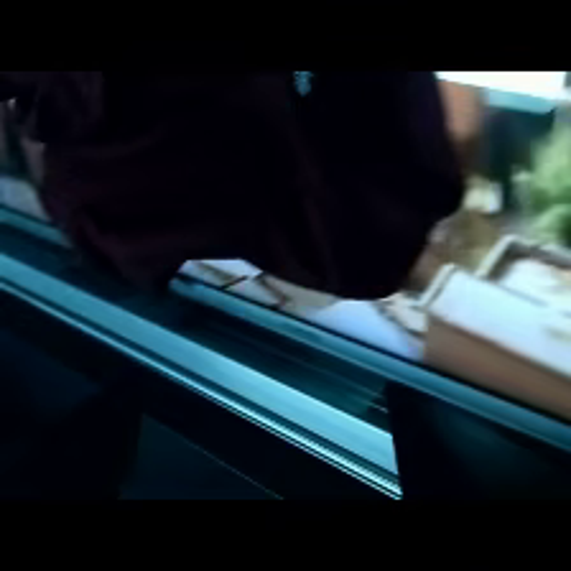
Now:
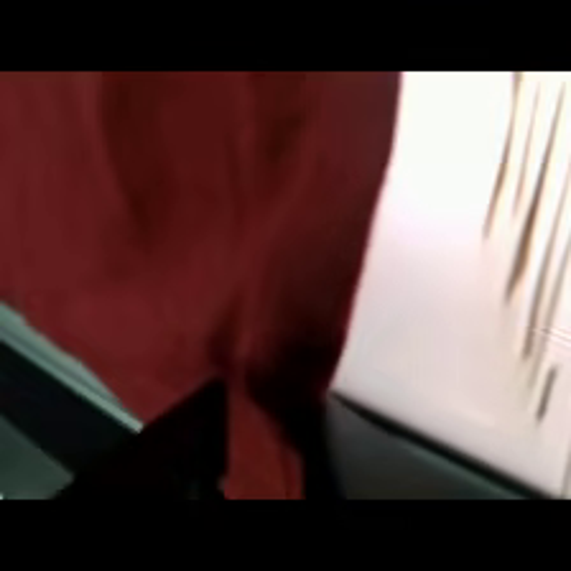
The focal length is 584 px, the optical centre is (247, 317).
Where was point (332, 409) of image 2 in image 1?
on the gripper
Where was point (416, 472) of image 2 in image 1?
on the gripper
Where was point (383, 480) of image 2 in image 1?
on the gripper
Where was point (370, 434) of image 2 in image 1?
on the gripper
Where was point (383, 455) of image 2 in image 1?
on the gripper
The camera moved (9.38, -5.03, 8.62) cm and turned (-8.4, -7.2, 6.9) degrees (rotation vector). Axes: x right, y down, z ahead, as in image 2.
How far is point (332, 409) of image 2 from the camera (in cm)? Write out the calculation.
Same point in image 1: it moves with the camera, so can't triangulate
Depth by eye ≈ 14.3 cm
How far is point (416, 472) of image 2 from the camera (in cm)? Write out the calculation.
Same point in image 1: it moves with the camera, so can't triangulate
Depth by eye ≈ 10.9 cm
